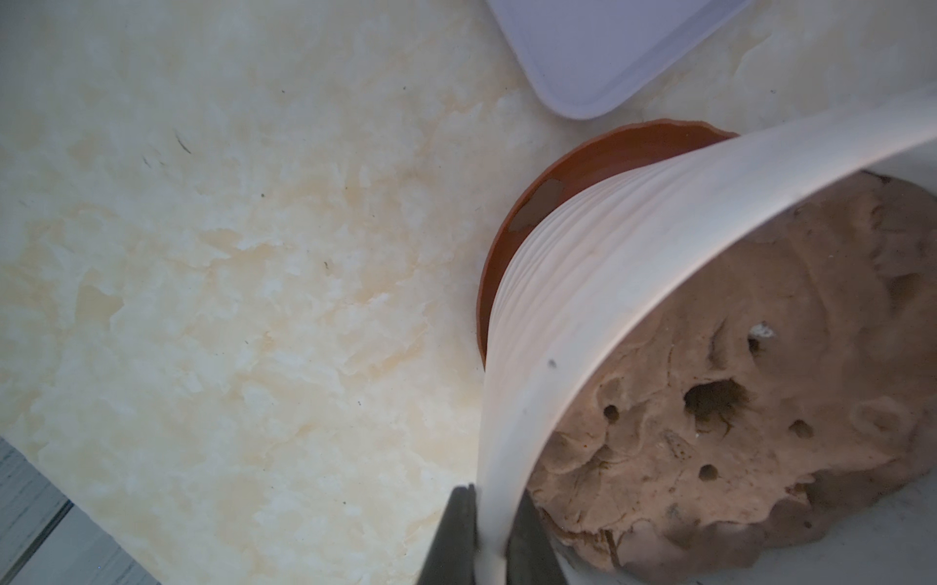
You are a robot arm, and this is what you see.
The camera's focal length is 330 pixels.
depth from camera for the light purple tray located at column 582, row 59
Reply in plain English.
Roughly 18.1 cm from the viewpoint.

